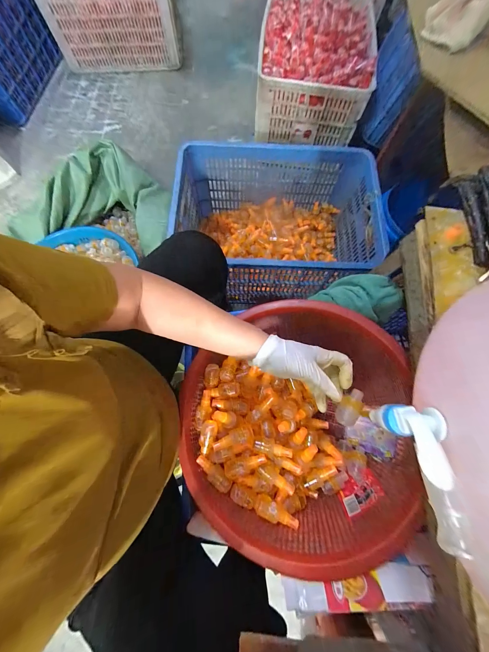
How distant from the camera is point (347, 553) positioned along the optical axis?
328mm

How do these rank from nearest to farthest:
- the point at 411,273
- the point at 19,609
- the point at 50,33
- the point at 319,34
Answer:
the point at 19,609
the point at 411,273
the point at 319,34
the point at 50,33

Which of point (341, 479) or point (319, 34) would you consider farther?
point (319, 34)

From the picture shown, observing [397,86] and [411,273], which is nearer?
[411,273]

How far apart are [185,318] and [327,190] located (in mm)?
833

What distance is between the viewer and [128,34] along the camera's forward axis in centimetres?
108.2

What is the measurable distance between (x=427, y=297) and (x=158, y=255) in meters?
0.462

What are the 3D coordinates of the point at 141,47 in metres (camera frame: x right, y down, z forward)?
(-0.512, -1.386, 1.128)

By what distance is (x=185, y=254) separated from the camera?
0.465 meters

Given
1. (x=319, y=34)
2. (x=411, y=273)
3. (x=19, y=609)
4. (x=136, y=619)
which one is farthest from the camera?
(x=319, y=34)

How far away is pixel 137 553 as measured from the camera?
50.0 cm

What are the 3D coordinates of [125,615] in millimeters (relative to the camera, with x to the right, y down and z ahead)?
(-209, 507, 396)

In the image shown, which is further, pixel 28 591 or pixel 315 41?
pixel 315 41

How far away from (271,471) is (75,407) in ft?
1.184

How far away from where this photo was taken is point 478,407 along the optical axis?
303 mm

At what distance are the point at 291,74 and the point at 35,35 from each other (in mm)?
1265

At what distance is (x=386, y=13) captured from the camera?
1.136 m

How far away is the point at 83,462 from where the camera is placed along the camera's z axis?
0.198 m

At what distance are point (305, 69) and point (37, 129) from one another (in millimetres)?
1280

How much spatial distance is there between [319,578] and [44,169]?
168.0 cm

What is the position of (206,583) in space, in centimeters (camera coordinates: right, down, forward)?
(-7.4, 50.8, 44.6)

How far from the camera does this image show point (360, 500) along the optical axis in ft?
1.311

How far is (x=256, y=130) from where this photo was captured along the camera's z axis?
101.6cm
